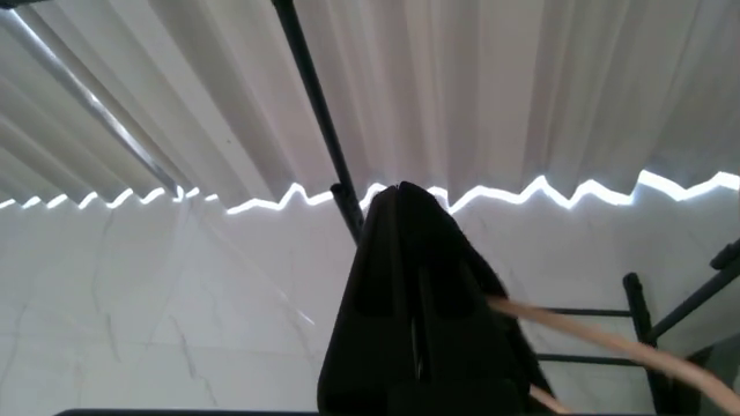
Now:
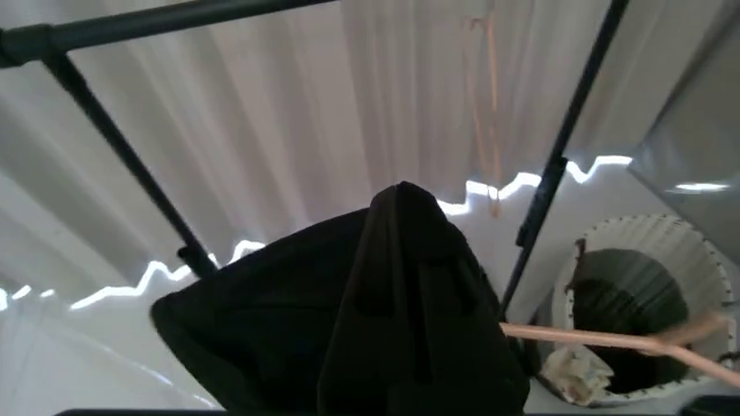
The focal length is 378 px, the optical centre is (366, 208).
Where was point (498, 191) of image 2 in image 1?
[683, 189]
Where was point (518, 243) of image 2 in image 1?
[716, 265]
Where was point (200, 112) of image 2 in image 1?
[367, 48]
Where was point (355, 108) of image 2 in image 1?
[532, 63]
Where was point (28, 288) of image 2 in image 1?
[197, 190]
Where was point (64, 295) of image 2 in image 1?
[224, 200]
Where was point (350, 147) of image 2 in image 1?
[513, 107]
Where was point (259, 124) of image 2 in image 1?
[422, 68]
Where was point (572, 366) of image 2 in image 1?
out of view
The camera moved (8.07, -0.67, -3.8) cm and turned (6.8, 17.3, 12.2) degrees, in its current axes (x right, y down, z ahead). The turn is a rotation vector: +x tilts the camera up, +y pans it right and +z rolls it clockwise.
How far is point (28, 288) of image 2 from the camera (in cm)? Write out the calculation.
Same point in image 1: (197, 190)
Lens distortion: small
With the camera's turn undone = (197, 190) rotated by (-6.8, -17.3, -12.2) degrees = (37, 294)
Shift in x = 37 − 28 = 9 px, too small to triangulate
Depth by eye ≈ 142.3 cm
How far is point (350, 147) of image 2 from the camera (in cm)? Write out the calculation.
Same point in image 1: (513, 107)
Lens distortion: small
With the camera's turn undone = (513, 107) rotated by (-6.8, -17.3, -12.2) degrees = (373, 144)
Shift in x = 373 − 350 = 23 px
Pixels from centre = 373 − 366 = 7 px
Depth = (focal length × move right − pixels from centre × move ahead) ÷ shift = (378 × 8.07 − 7 × (-3.8)) ÷ 23 = (3050.46 − (-26.6)) ÷ 23 = 3077.06 ÷ 23 = 133.8 cm
